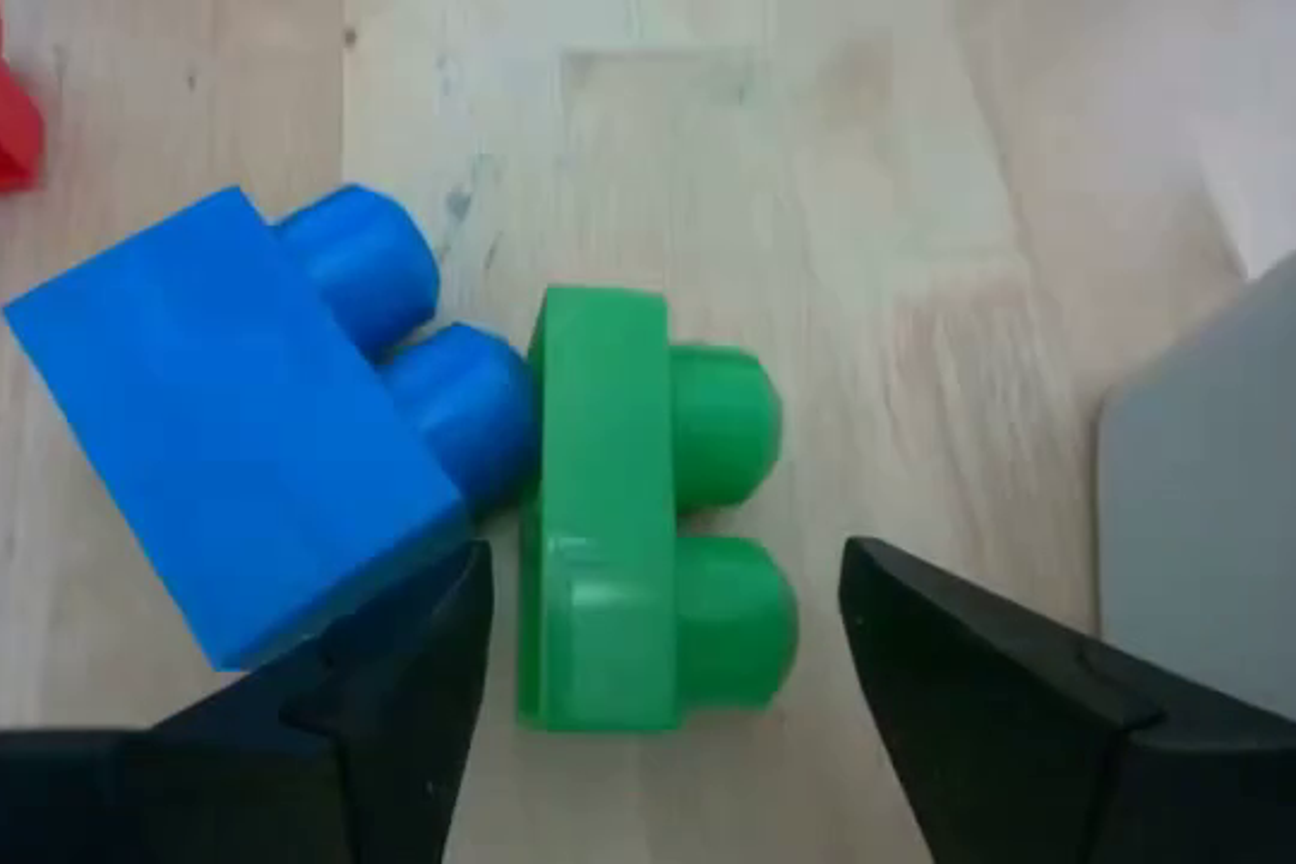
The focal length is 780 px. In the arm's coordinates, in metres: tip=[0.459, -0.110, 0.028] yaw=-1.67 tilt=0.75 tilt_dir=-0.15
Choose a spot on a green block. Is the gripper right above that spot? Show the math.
Green block: at (634, 541)
Where the gripper would land: (664, 566)
Error right in the picture ≈ -0.005 m
Error up in the picture ≈ 0.002 m
Picture right, in the arm's axes = (cos(yaw), sin(yaw)) = (cos(-1.67), sin(-1.67)) = (-0.099, -0.995)
Picture up, in the arm's axes = (-sin(yaw), cos(yaw)) = (0.995, -0.099)
Move = error right × picture right + error up × picture up = -0.005 × (-0.099, -0.995) + 0.002 × (0.995, -0.099) = (0.002, 0.005) m
New position = tip + move = (0.459, -0.110) + (0.002, 0.005) = (0.461, -0.105) m
Distance to move = √(0.002² + 0.005²) = 0.005 m
Lined up (within 0.02 m)? 0.005 < 0.02, so yes
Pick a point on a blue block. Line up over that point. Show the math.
Blue block: at (238, 433)
Where the gripper would land: (664, 566)
Error right in the picture ≈ -0.059 m
Error up in the picture ≈ 0.016 m
Picture right, in the arm's axes = (cos(yaw), sin(yaw)) = (cos(-1.67), sin(-1.67)) = (-0.099, -0.995)
Picture up, in the arm's axes = (-sin(yaw), cos(yaw)) = (0.995, -0.099)
Move = error right × picture right + error up × picture up = -0.059 × (-0.099, -0.995) + 0.016 × (0.995, -0.099) = (0.022, 0.057) m
New position = tip + move = (0.459, -0.110) + (0.022, 0.057) = (0.481, -0.053) m
Distance to move = √(0.022² + 0.057²) = 0.061 m
Lined up already (within 0.02 m)? 0.061 ≥ 0.02, so no
